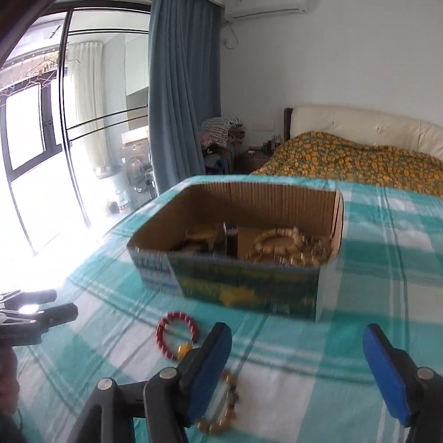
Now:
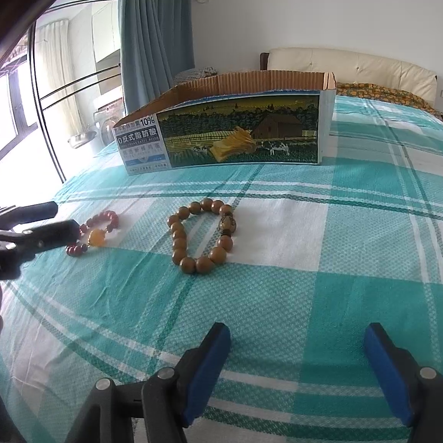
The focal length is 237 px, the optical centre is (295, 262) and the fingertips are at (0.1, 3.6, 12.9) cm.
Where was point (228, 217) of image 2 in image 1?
[232, 393]
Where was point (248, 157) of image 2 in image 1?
[253, 306]
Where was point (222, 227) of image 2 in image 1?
[228, 402]
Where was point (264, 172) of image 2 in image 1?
[266, 330]
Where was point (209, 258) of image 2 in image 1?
[219, 425]
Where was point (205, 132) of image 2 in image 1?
[213, 282]
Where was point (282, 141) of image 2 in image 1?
[284, 302]
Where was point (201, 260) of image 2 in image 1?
[213, 426]
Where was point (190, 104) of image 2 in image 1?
[197, 258]
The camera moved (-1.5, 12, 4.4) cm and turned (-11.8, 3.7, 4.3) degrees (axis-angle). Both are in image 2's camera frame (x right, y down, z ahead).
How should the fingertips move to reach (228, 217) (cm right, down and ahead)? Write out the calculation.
Same point in image 1: (232, 393)
Lens distortion: too large to triangulate
Estimated depth ~ 16.7 cm
Right of the camera ~ -5.0 cm
Down from the camera ~ -3.3 cm
From the fingertips = (right, down, depth) - fingertips = (-5.0, -3.3, 16.7) - (0.1, 3.6, 12.9) = (-5.1, -6.9, 3.8) cm
Between the fingers? no
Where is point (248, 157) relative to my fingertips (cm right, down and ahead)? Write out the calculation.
Same point in image 1: (253, 306)
Lens distortion: too large to triangulate
Estimated depth ~ 24.2 cm
Right of the camera ~ -5.3 cm
Down from the camera ~ -11.7 cm
From the fingertips = (right, down, depth) - fingertips = (-5.3, -11.7, 24.2) - (0.1, 3.6, 12.9) = (-5.4, -15.3, 11.3) cm
Between the fingers? no
